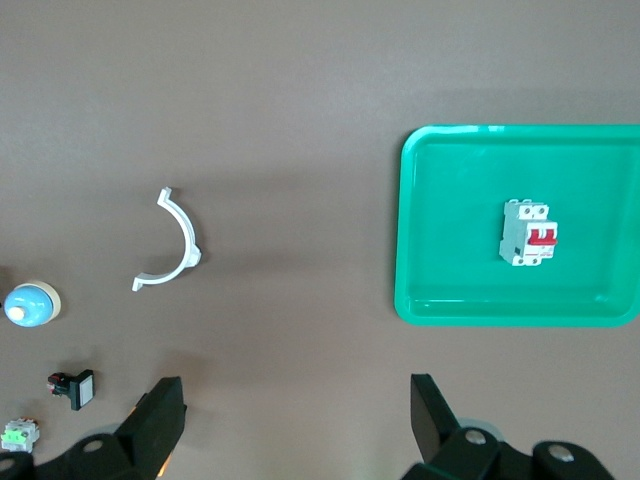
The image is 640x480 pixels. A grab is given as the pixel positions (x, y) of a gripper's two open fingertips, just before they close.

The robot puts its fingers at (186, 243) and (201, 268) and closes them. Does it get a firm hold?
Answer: No

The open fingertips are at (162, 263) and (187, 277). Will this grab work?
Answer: Yes

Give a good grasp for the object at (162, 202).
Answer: [[179, 250], [207, 261]]

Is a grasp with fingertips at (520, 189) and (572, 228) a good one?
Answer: No

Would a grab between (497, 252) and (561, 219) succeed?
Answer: Yes

